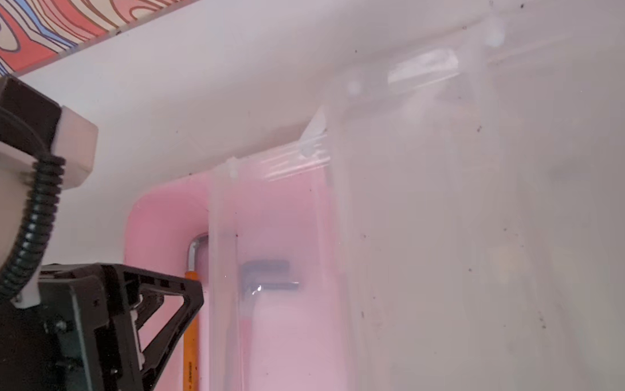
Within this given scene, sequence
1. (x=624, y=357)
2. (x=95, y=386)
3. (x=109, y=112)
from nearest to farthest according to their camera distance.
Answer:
1. (x=95, y=386)
2. (x=624, y=357)
3. (x=109, y=112)

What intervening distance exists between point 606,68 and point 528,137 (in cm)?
6.4

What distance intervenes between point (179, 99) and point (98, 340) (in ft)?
1.039

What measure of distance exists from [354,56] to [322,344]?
23.9 cm

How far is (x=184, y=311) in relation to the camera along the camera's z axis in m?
0.221

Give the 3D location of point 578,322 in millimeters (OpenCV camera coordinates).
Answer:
(151, 70, 240)

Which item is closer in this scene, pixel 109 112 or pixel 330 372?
pixel 330 372

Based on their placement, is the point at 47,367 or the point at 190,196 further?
the point at 190,196

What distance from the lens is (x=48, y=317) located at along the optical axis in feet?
0.469

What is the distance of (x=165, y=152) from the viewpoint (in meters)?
0.394

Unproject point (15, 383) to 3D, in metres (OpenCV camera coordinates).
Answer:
(-0.118, 0.069, 0.131)

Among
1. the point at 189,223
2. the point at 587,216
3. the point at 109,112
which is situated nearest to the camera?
the point at 587,216

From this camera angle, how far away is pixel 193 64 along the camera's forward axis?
43.2 cm

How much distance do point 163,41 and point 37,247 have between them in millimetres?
399

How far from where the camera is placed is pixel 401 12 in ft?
1.223

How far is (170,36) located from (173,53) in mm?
29

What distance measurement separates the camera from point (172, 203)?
0.936ft

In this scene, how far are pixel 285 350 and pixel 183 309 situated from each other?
0.089m

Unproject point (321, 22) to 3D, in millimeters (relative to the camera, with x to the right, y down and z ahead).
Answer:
(5, -154, 397)

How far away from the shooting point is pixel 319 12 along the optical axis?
1.324 ft

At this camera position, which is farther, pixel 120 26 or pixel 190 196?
pixel 120 26

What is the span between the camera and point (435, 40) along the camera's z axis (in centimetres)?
34.8

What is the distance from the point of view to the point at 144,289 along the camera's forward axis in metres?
0.189
